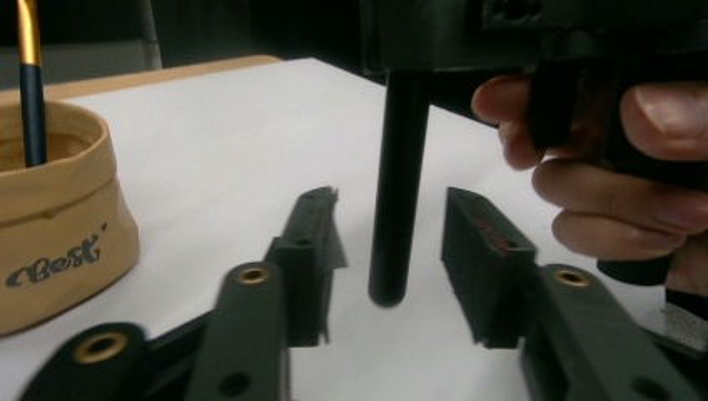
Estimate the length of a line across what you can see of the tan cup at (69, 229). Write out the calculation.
Physical size ~ 9.5 cm
Opposite edges: (69, 106), (69, 306)
Size in the image = 306 - 106 = 200 px
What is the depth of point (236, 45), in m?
2.208
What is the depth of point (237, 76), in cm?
46.2
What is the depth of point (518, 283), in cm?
7.2
